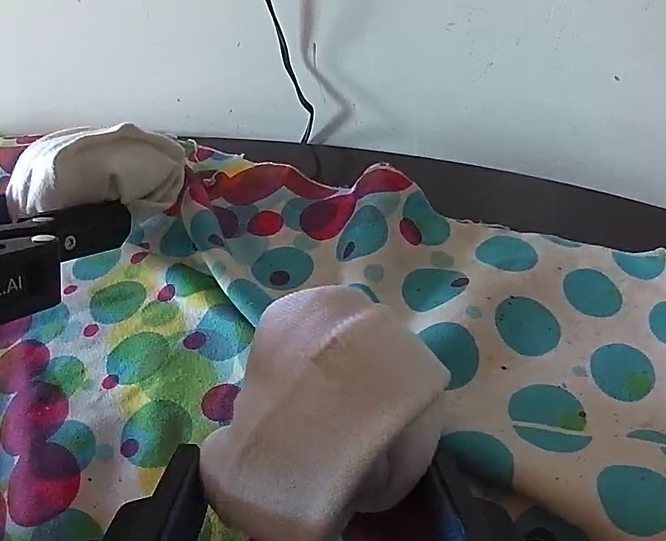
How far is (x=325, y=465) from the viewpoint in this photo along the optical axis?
0.288 feet

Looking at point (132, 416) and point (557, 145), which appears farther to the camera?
point (557, 145)

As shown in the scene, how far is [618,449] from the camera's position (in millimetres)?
111

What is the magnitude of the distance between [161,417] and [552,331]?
131mm

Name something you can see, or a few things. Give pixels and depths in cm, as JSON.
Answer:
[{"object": "cloth", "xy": [642, 427], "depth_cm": 12.5}]

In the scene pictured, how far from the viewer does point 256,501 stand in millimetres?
89

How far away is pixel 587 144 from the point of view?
21.8 cm

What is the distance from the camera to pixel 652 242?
7.58 inches

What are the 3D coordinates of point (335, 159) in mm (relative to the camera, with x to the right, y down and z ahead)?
(2, -58, 259)

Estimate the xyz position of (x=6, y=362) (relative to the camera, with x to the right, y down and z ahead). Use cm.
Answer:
(-13.2, 3.4, 17.1)

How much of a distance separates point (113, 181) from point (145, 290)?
4.9 centimetres

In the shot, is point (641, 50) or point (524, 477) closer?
point (524, 477)

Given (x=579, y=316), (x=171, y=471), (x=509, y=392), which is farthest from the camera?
(x=579, y=316)

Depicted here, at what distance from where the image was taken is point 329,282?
0.185 m

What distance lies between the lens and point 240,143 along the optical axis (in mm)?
280

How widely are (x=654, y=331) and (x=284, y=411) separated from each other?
0.138m

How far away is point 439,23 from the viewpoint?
20.9 centimetres

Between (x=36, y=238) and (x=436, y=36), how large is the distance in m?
0.188
